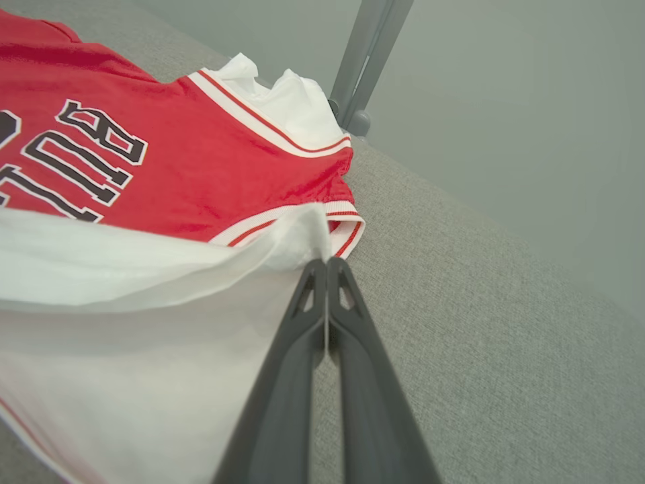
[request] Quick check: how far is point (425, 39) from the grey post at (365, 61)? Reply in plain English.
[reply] The Euclidean distance from point (425, 39) to the grey post at (365, 61) measures 10.7 centimeters.
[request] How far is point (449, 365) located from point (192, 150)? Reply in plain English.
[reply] Straight-line distance, point (449, 365) to point (192, 150): 22.3 centimeters.
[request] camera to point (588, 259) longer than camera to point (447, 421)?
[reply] Yes
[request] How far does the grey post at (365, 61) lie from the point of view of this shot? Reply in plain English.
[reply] Along the camera's viewing axis, the grey post at (365, 61) is 58.0 centimeters out.
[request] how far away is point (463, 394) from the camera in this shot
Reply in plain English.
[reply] Point (463, 394) sits 19.9 centimeters from the camera.
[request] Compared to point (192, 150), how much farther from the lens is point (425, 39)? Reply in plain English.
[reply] Along the optical axis, point (425, 39) lies beyond point (192, 150) by 28.9 centimeters.
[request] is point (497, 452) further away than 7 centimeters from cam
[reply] Yes
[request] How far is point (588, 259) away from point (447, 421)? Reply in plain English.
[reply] The segment joining point (588, 259) and point (447, 421) has a length of 59.0 centimeters.
